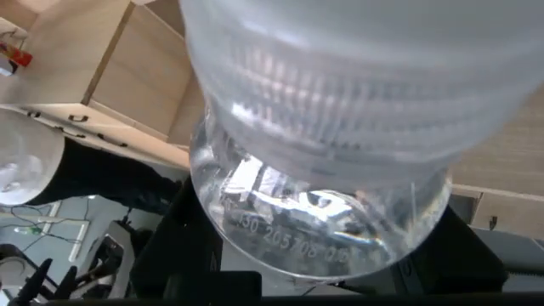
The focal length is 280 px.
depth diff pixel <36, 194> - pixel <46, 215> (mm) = -1359
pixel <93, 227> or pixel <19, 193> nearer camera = pixel <19, 193>
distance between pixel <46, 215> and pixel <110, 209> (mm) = 975
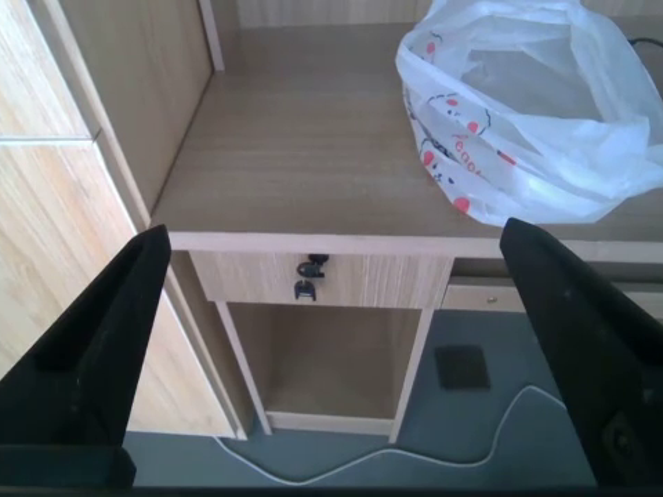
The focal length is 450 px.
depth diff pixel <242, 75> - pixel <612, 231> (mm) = 191
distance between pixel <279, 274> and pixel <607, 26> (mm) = 439
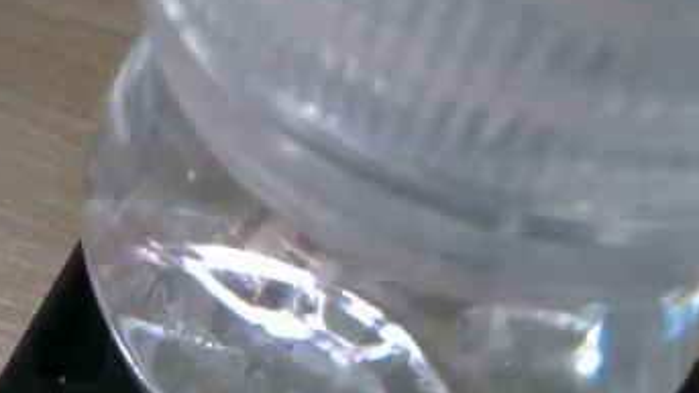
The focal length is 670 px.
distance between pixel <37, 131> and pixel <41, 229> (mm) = 39
